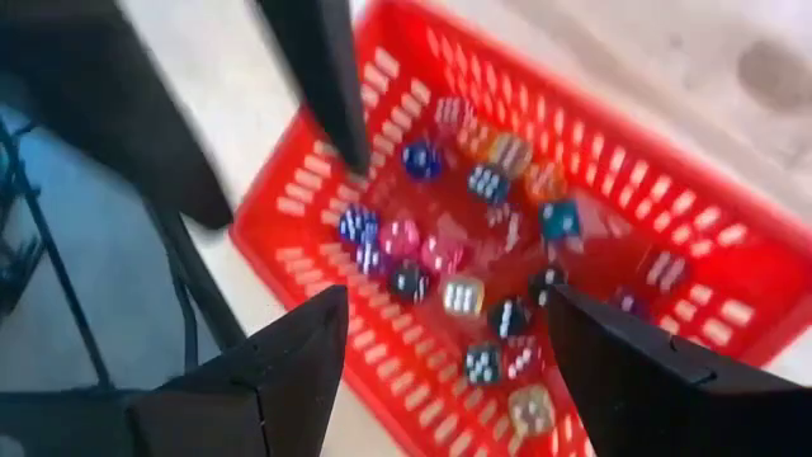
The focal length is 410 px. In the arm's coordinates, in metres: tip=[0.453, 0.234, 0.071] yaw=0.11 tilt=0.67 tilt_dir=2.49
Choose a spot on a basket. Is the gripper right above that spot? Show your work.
Basket: pixel (669, 216)
Where the gripper would land: (522, 287)
Error right in the image ≈ 0.051 m
Error up in the image ≈ 0.024 m
Image right, in the arm's axes = (cos(yaw), sin(yaw)) = (cos(0.11), sin(0.11)) = (0.994, 0.110)
Image up, in the arm's axes = (-sin(yaw), cos(yaw)) = (-0.110, 0.994)
Move = error right · image right + error up · image up = 0.051 · (0.994, 0.110) + 0.024 · (-0.110, 0.994) = (0.048, 0.029) m
New position = tip + move = (0.453, 0.234) + (0.048, 0.029) = (0.501, 0.263) m
Distance to move = √(0.048² + 0.029²) = 0.056 m
Lined up (within 0.02 m)? 0.056 ≥ 0.02, so no
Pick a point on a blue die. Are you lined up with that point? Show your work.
Blue die: pixel (560, 221)
Where the gripper would land: (522, 287)
Error right in the image ≈ 0.016 m
Error up in the image ≈ 0.025 m
Image right, in the arm's axes = (cos(yaw), sin(yaw)) = (cos(0.11), sin(0.11)) = (0.994, 0.110)
Image up, in the arm's axes = (-sin(yaw), cos(yaw)) = (-0.110, 0.994)
Move = error right · image right + error up · image up = 0.016 · (0.994, 0.110) + 0.025 · (-0.110, 0.994) = (0.013, 0.027) m
New position = tip + move = (0.453, 0.234) + (0.013, 0.027) = (0.466, 0.261) m
Distance to move = √(0.013² + 0.027²) = 0.030 m
Lined up (within 0.02 m)? 0.030 ≥ 0.02, so no
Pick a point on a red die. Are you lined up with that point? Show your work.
Red die: pixel (399, 236)
Where the gripper would land: (522, 287)
Error right in the image ≈ -0.052 m
Error up in the image ≈ 0.021 m
Image right, in the arm's axes = (cos(yaw), sin(yaw)) = (cos(0.11), sin(0.11)) = (0.994, 0.110)
Image up, in the arm's axes = (-sin(yaw), cos(yaw)) = (-0.110, 0.994)
Move = error right · image right + error up · image up = -0.052 · (0.994, 0.110) + 0.021 · (-0.110, 0.994) = (-0.054, 0.015) m
New position = tip + move = (0.453, 0.234) + (-0.054, 0.015) = (0.399, 0.249) m
Distance to move = √((-0.054)² + 0.015²) = 0.056 m
Lined up (within 0.02 m)? 0.056 ≥ 0.02, so no
